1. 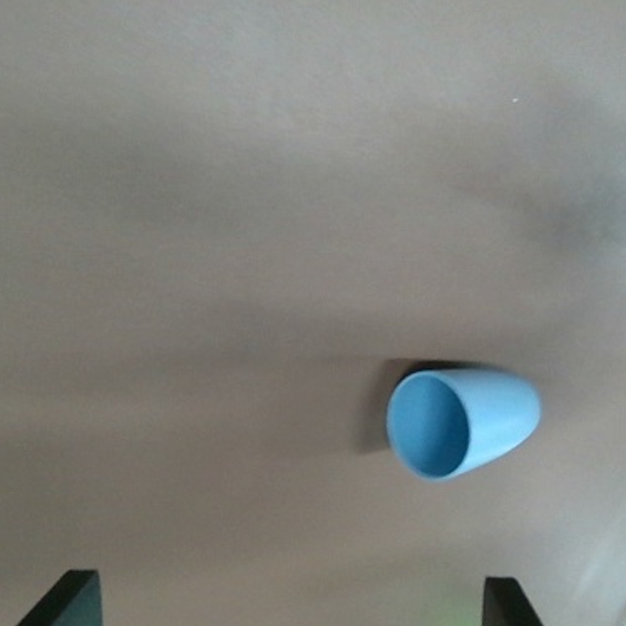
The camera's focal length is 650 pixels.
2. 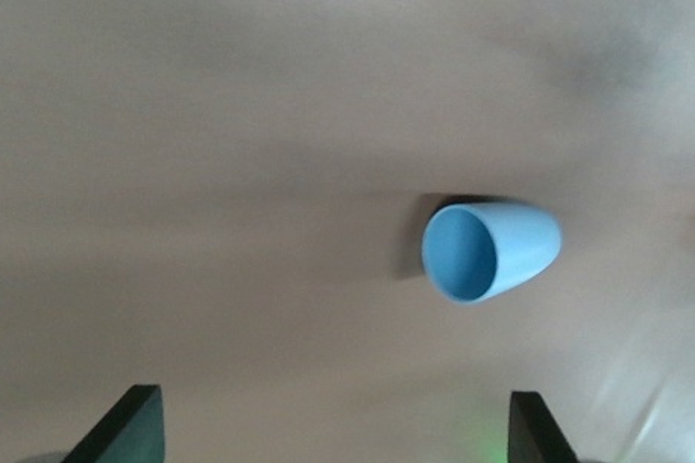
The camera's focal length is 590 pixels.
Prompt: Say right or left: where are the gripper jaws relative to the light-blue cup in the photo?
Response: left

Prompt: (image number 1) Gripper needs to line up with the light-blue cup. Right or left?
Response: right

